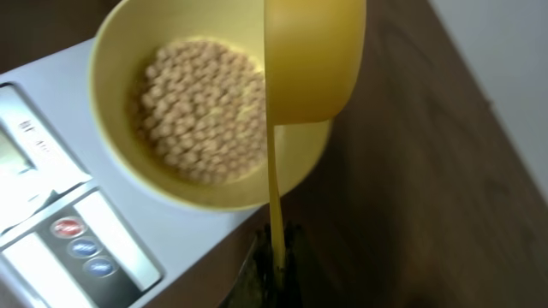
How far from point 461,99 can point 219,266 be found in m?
0.35

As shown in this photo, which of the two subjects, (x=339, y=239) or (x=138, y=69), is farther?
(x=339, y=239)

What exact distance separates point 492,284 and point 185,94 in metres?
0.40

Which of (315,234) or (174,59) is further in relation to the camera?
(315,234)

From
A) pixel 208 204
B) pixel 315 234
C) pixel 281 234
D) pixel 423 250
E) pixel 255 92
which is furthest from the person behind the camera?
pixel 423 250

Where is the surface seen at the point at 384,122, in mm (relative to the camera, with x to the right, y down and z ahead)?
(119, -32, 292)

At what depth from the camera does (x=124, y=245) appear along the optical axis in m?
0.16

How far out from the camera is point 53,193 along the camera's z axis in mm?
154

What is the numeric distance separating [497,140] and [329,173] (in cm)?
27.9

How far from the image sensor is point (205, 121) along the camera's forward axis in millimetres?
163

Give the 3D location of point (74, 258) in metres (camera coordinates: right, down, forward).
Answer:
(-0.111, 0.060, 0.155)

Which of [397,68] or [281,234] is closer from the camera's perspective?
[281,234]

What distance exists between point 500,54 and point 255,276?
1.356 ft

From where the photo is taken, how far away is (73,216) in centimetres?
15.6

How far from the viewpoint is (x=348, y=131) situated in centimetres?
27.2

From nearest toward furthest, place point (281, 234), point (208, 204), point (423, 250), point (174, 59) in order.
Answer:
point (281, 234) → point (208, 204) → point (174, 59) → point (423, 250)

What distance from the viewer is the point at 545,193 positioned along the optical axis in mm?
390

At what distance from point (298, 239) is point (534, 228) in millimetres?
467

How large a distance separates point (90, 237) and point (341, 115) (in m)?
0.22

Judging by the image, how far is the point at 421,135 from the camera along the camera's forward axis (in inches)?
12.36

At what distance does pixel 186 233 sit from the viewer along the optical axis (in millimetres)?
177

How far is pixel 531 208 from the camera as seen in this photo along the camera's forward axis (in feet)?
1.25

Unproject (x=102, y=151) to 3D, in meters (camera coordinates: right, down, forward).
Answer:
(-0.101, -0.001, 0.164)
